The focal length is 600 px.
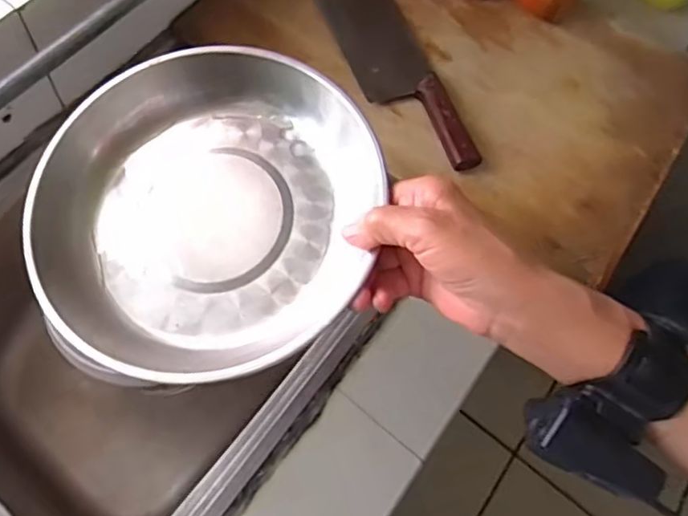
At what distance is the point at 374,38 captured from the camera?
2.270 feet

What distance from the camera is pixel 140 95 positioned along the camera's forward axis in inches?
16.99

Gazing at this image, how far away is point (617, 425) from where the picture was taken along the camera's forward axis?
1.193 feet

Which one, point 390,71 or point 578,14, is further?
point 578,14

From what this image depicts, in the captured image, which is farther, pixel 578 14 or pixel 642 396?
pixel 578 14

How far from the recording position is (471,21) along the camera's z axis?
0.748m

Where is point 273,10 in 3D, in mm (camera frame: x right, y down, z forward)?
(-88, -309, 700)

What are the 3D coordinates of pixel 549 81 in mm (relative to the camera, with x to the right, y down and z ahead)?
(238, -211, 712)

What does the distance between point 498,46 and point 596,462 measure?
1.731ft

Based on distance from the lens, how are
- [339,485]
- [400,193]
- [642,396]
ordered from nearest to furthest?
[642,396]
[400,193]
[339,485]

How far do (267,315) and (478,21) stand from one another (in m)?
0.534

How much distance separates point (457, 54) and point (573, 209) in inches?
9.08

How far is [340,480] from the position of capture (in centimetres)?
58.8

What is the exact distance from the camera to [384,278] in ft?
1.331

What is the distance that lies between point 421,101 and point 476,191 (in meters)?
0.120

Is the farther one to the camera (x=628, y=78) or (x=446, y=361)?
(x=628, y=78)

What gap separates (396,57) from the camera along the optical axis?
2.248 feet

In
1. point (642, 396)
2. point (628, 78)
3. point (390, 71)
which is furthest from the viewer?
point (628, 78)

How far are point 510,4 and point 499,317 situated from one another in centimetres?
52.9

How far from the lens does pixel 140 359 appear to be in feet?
1.220

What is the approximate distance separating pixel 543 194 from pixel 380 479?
333 mm

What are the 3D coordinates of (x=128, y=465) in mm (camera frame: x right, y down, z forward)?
(-251, 234, 705)

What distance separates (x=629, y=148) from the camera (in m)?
0.681
